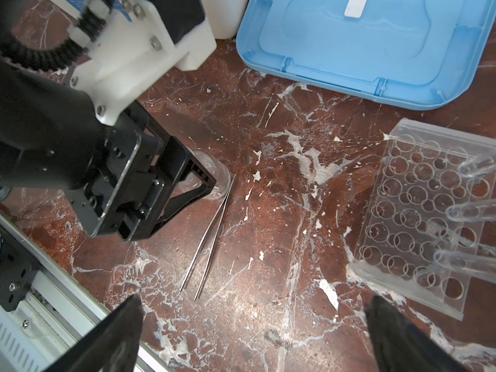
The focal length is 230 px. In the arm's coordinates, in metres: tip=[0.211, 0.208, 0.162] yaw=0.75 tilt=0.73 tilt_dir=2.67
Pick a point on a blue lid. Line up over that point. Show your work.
Blue lid: pixel (400, 55)
Going straight down, the gripper lands at: (293, 257)
Offset right in the picture ≈ 0.121 m
Offset up in the picture ≈ 0.192 m
Picture right, in the arm's axes = (cos(yaw), sin(yaw)) = (cos(0.75), sin(0.75)) = (0.732, 0.682)
Picture up, in the arm's axes = (-sin(yaw), cos(yaw)) = (-0.682, 0.732)
Move = offset right × picture right + offset up × picture up = 0.121 × (0.732, 0.682) + 0.192 × (-0.682, 0.732) = (-0.042, 0.223) m
Target = tip + move = (0.211, 0.208) + (-0.042, 0.223) = (0.169, 0.431) m
Length of the move = √((-0.042)² + 0.223²) = 0.227 m
Lined up already (within 0.02 m)? 0.227 ≥ 0.02, so no
